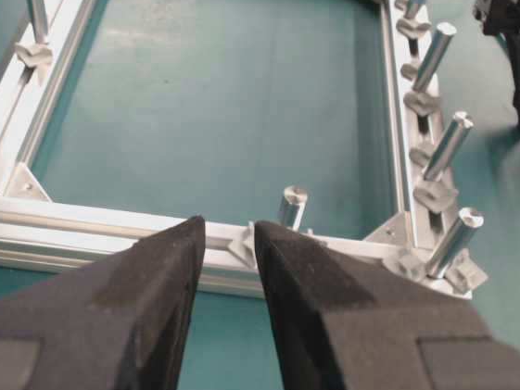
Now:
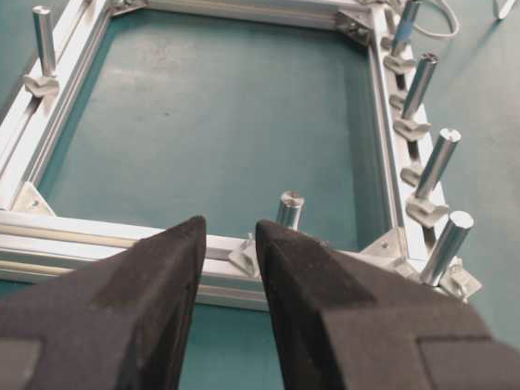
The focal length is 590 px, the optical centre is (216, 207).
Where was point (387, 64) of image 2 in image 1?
[401, 28]
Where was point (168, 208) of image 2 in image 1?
[167, 188]
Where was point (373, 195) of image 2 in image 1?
[379, 172]
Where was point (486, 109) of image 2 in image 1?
[501, 75]
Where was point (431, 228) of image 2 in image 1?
[439, 214]
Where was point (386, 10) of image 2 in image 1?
out of view
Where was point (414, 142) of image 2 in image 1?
[425, 117]
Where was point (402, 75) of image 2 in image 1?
[416, 40]
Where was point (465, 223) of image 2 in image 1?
[474, 223]
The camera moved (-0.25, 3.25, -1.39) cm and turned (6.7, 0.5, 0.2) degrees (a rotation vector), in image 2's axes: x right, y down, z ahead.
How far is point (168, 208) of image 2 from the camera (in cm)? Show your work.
In image 1: (167, 188)
Lens distortion: small
Corrected for the turn = (167, 188) rotated by (-6.7, -0.5, -0.2) degrees = (162, 257)
Shift in y = 257 − 208 = 49 px
Pixels from centre = 257 − 207 = 50 px
Depth = (focal length × move down − pixels from centre × move ahead) / shift = (590 × 3.25 − 50 × (-1.39)) / 49 = (1917.5 − (-69.5)) / 49 = 1987 / 49 = 40.6 cm
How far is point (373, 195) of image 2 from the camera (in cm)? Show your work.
In image 1: (379, 172)
Lens distortion: small
Corrected for the turn = (379, 172) rotated by (-6.7, -0.5, -0.2) degrees = (373, 241)
Shift in y = 241 − 195 = 46 px
Pixels from centre = 241 − 207 = 34 px
Depth = (focal length × move down − pixels from centre × move ahead) / shift = (590 × 3.25 − 34 × (-1.39)) / 46 = (1917.5 − (-47.26)) / 46 = 1964.76 / 46 = 42.7 cm
